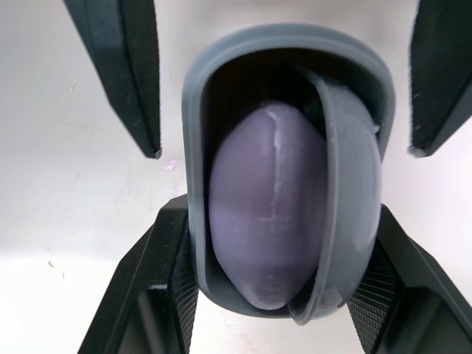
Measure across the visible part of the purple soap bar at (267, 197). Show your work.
Physical size ≈ 4.5 cm
Edge pixels: (264, 309), (271, 103)
Apparent size = sqrt((271 - 264)^2 + (309 - 103)^2) = 206 px
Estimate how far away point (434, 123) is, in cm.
6.9
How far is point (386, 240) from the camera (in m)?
0.06
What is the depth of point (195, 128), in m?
0.06
